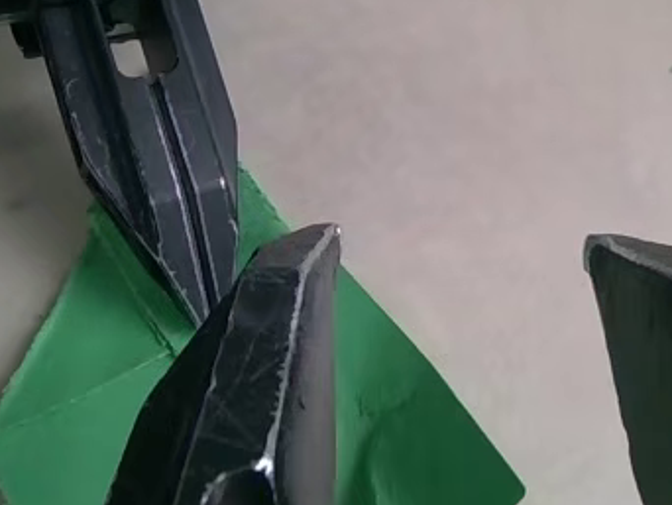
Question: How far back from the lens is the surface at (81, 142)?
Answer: It's about 15.4 centimetres away.

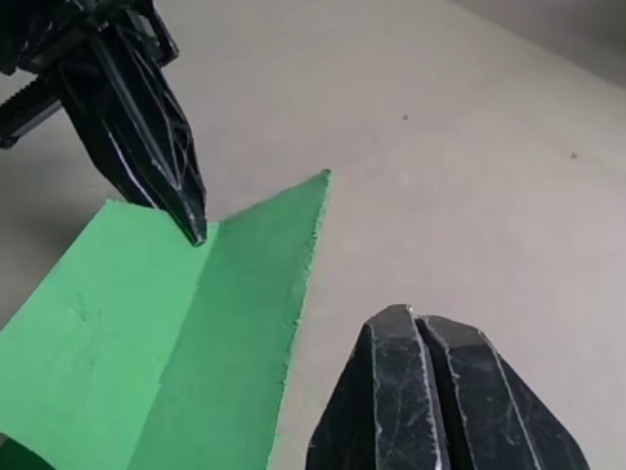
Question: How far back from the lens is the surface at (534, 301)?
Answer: It's about 18.7 centimetres away.

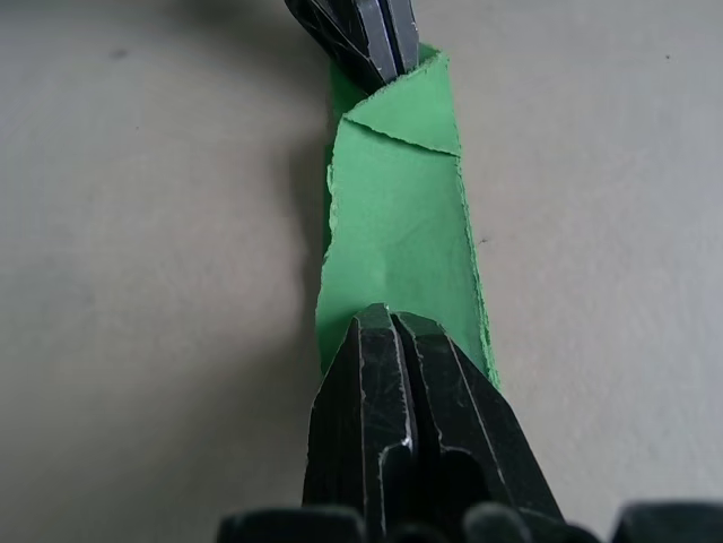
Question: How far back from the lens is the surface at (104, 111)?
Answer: It's about 12.5 centimetres away.

